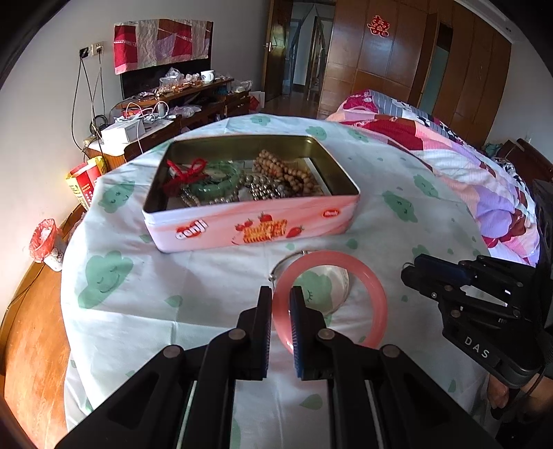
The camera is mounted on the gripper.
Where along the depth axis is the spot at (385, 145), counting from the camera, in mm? 392 mm.
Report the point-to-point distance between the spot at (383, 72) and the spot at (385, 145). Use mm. 2700 mm.
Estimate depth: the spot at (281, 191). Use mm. 222 mm.
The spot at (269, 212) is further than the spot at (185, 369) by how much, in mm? 110 mm.
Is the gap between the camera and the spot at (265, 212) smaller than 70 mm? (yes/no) No.
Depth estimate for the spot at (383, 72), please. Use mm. 1872 mm.
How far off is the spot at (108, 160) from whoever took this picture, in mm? 825 mm.
